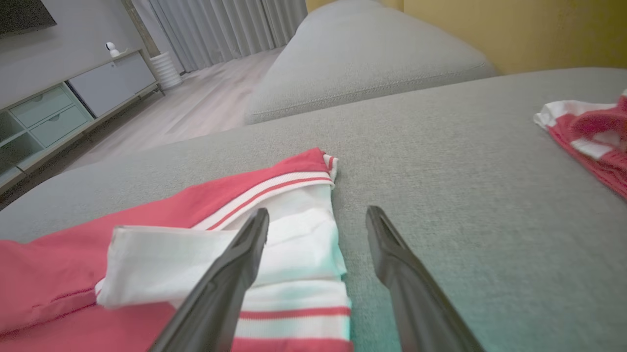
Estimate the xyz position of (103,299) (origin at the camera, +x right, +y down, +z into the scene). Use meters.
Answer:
(-0.116, 0.057, 0.128)

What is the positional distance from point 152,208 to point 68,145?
2252 millimetres

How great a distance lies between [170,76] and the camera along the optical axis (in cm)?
280.2

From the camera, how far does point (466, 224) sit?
0.147 meters

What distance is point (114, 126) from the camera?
2158 millimetres

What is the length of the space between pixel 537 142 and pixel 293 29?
3553 millimetres

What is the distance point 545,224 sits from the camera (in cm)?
13.5

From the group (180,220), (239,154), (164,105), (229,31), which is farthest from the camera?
(229,31)

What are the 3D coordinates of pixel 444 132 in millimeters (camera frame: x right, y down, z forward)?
(120, -59, 221)

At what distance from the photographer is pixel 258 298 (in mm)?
130

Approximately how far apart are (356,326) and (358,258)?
38 millimetres

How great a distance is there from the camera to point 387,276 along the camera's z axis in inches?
3.17

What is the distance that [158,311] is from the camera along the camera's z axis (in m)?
0.142

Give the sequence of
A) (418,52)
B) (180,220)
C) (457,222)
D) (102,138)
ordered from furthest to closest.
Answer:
1. (102,138)
2. (418,52)
3. (180,220)
4. (457,222)

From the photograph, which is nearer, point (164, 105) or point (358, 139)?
point (358, 139)

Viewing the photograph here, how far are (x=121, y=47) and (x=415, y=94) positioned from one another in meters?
3.456

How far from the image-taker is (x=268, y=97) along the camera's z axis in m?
0.548

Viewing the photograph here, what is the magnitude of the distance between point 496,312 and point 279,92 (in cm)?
54.3

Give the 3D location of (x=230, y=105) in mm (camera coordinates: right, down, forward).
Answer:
(-603, -658, 1750)

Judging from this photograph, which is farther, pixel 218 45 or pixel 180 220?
pixel 218 45

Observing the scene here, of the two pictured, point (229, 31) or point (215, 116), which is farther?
point (229, 31)

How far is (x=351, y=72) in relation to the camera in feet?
1.682

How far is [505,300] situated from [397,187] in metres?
0.093
